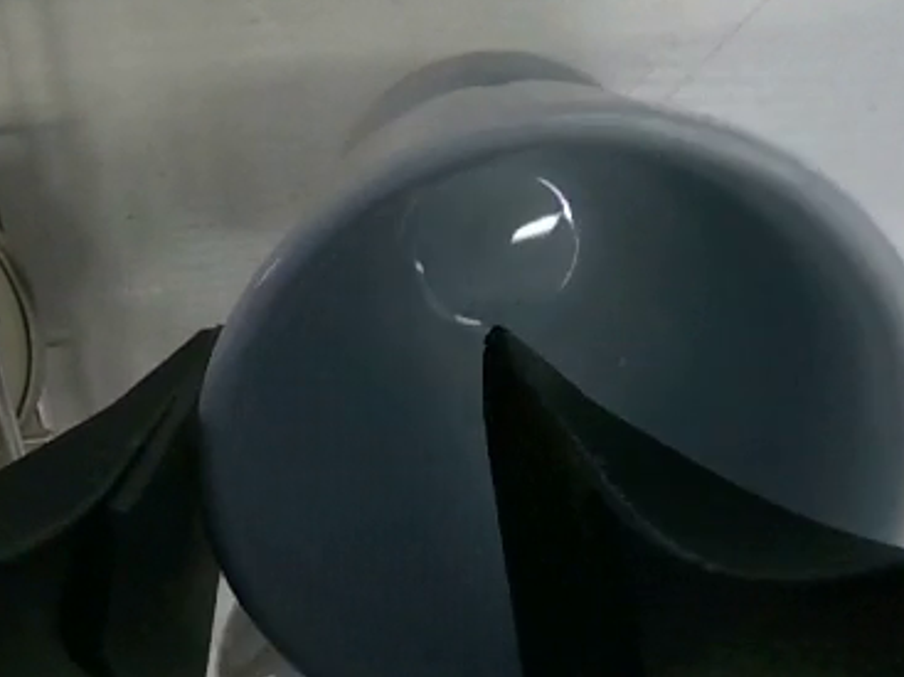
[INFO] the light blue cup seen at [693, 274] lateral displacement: Right 0.052 m.
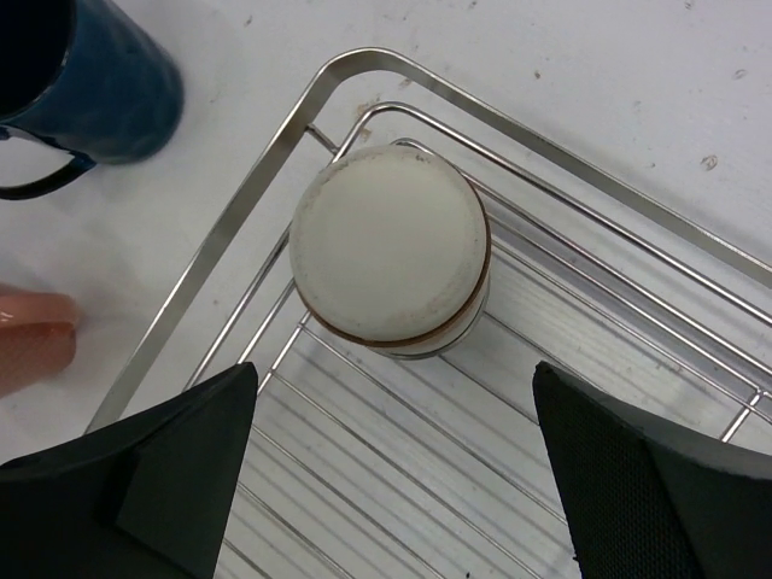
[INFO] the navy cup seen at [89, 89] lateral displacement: Left 0.144 m.
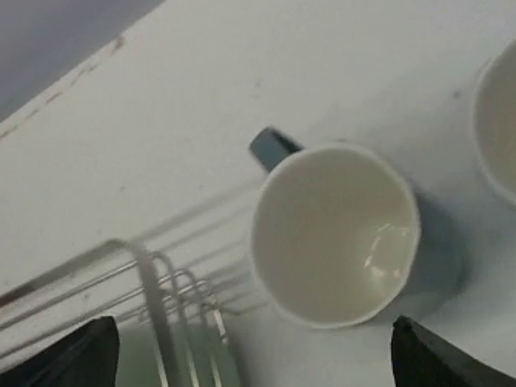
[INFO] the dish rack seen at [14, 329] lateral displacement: Left 0.213 m.
